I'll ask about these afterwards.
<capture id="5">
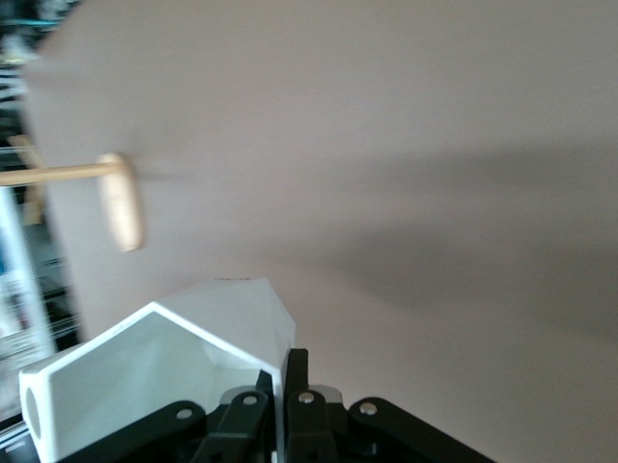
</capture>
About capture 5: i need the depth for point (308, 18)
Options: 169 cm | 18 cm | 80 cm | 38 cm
38 cm
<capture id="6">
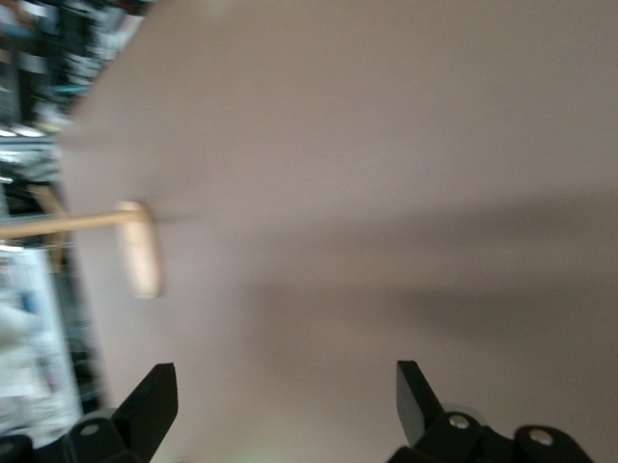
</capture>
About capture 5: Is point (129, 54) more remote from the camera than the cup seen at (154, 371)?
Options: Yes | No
Yes
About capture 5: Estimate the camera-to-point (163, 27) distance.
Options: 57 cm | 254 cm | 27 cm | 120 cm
57 cm
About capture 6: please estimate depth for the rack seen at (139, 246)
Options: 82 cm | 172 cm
82 cm
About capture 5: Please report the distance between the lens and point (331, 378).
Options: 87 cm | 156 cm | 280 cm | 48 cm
48 cm
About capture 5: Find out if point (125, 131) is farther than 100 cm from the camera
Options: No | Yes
No
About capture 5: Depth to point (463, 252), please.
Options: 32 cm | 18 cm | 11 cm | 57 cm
32 cm
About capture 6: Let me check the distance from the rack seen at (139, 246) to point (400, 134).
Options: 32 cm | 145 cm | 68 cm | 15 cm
68 cm
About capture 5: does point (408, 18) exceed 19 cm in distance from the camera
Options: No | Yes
Yes
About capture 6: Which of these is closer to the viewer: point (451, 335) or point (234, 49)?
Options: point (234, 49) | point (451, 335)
point (451, 335)
